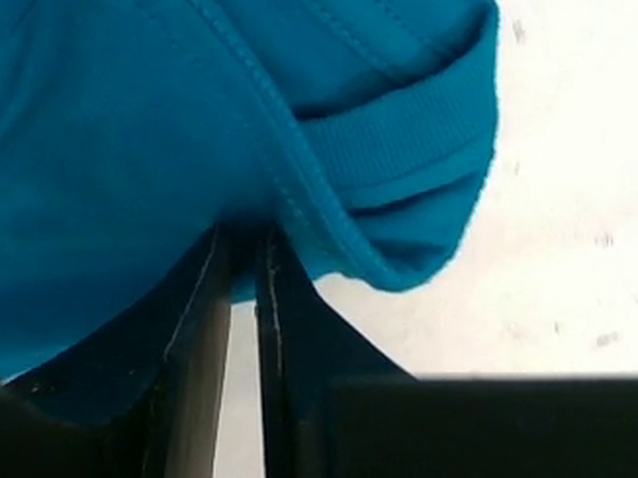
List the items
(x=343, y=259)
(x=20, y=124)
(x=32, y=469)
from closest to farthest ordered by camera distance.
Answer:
(x=32, y=469) → (x=20, y=124) → (x=343, y=259)

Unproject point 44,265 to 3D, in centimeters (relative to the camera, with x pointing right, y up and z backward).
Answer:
(-5.3, -0.5, -14.6)

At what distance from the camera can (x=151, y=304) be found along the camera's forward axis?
0.103m

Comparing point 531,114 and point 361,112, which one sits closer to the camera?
point 361,112

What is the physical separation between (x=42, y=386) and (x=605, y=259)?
0.153m

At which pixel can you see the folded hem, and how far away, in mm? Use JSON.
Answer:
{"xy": [404, 173], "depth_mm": 139}

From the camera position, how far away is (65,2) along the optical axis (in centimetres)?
11.7

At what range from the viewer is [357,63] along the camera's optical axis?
0.130 meters

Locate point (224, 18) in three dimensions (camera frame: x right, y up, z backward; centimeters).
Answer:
(-1.5, 3.6, -12.1)

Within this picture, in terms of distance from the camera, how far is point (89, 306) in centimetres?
15.3

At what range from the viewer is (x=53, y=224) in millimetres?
141

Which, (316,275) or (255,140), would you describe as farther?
(316,275)

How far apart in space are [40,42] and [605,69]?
0.359 feet

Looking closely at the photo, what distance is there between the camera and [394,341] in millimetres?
188

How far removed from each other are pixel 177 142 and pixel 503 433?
0.356 feet

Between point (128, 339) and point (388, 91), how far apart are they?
67mm

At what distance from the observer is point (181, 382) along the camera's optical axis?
0.078 meters

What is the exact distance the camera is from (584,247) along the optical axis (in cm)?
18.7
